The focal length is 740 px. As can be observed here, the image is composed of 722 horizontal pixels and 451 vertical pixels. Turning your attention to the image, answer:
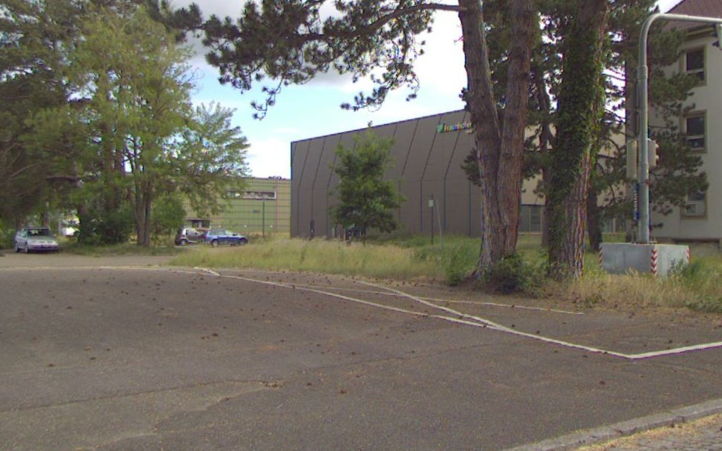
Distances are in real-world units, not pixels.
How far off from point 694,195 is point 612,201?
783cm

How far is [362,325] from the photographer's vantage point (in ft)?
32.8

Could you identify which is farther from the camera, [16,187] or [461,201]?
[461,201]

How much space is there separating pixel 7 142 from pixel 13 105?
7.76ft

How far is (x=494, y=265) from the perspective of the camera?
14972 mm

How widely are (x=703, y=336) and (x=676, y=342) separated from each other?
2.53 feet

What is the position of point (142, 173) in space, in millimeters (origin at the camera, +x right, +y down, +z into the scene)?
(-11958, -2701, 39312)

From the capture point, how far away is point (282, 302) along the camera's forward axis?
39.1 ft

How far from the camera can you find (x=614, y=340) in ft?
31.2

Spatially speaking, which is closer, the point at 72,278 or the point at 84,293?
the point at 84,293

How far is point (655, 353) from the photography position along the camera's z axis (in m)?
8.72

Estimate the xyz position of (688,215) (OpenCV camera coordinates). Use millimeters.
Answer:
(17903, -544, 42079)

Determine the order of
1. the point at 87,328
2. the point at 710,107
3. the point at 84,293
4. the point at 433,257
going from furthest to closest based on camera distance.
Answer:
the point at 710,107
the point at 433,257
the point at 84,293
the point at 87,328

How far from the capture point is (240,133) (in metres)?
42.3

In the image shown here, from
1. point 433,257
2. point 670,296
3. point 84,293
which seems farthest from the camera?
point 433,257

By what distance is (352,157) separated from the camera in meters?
45.2

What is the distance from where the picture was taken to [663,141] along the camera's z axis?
121 ft

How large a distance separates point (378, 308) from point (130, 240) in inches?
1237

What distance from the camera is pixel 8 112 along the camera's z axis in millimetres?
40748

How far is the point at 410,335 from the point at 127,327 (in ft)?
11.7

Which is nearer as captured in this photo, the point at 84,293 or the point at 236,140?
the point at 84,293

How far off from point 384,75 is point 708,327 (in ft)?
39.9

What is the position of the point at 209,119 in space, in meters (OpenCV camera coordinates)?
(-8.85, -5.89, 42.10)
